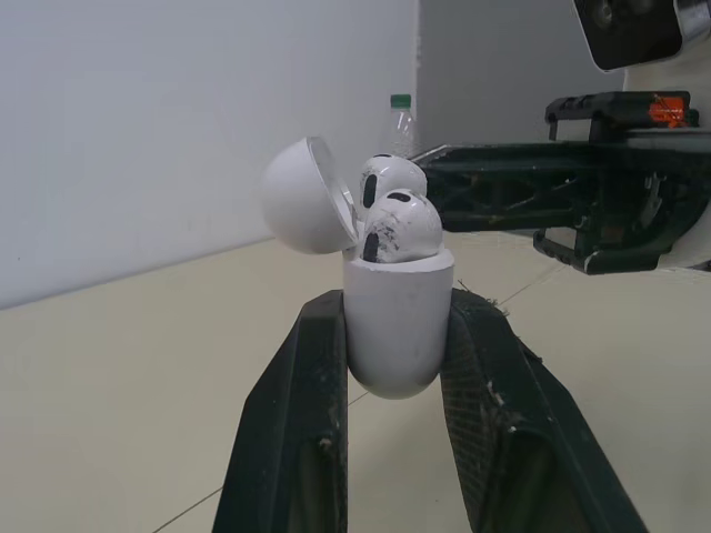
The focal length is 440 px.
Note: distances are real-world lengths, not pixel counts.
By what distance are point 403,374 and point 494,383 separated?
20 millimetres

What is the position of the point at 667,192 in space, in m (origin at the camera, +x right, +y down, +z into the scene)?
(0.088, -0.021, 0.122)

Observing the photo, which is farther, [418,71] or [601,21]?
[418,71]

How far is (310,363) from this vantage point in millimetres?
68

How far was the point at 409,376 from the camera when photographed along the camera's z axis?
0.080m

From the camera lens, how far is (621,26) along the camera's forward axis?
127 millimetres

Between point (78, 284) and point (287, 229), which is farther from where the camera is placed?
point (78, 284)

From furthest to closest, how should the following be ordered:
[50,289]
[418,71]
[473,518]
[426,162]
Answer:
1. [418,71]
2. [50,289]
3. [426,162]
4. [473,518]

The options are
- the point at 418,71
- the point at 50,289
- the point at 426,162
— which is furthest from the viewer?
the point at 418,71

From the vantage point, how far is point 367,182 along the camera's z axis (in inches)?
3.42

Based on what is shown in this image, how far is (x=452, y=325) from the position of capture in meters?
0.081

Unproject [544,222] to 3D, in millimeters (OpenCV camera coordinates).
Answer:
(54, -13, 124)

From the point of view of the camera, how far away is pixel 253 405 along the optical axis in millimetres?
65

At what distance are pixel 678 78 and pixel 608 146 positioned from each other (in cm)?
3.3

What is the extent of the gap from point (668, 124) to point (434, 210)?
0.088 meters

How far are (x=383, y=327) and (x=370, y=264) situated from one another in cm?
1.1

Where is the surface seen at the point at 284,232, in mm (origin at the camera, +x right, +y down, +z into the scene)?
(-13, -6, 81)

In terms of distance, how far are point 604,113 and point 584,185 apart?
2.1 centimetres

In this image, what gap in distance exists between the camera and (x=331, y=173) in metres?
0.080

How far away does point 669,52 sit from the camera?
12.2cm

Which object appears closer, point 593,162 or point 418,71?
point 593,162

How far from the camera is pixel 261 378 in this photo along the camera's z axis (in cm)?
6.9
